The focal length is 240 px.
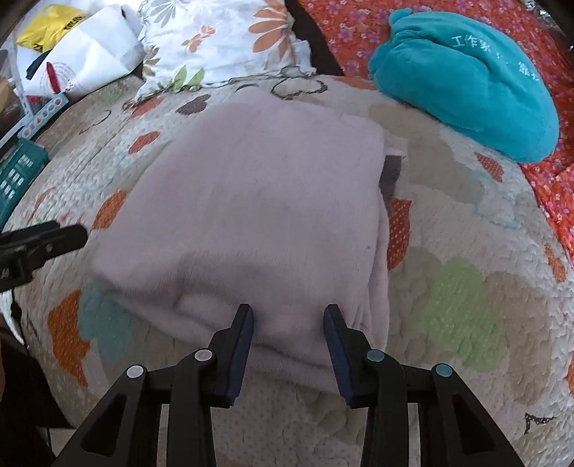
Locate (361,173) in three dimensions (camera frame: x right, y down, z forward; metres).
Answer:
(0.054, -0.044, 0.162)

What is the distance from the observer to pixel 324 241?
0.13 metres

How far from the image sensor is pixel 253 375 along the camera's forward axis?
11.8cm

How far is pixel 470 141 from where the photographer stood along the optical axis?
26.8cm

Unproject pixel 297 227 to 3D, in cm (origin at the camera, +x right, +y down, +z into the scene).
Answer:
(0.6, -0.3, 13.5)

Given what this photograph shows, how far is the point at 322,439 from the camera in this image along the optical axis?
0.09m

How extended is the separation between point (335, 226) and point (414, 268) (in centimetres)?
7.9

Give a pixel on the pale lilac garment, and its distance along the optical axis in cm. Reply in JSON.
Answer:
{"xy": [252, 215], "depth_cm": 14.0}

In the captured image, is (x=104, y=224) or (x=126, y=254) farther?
(x=104, y=224)

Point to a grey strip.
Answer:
(391, 174)

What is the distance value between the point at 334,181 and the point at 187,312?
126 mm

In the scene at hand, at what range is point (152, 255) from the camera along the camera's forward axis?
0.12m

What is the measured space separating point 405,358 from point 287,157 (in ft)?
0.54

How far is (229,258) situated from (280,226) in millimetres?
34

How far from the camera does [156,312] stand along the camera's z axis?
0.13 metres

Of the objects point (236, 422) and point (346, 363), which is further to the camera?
point (236, 422)

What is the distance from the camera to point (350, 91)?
0.35m

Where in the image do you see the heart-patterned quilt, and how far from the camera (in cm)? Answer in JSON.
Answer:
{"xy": [462, 292], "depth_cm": 14.2}

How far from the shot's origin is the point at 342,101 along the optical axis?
32.3cm

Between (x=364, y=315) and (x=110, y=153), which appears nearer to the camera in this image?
(x=364, y=315)
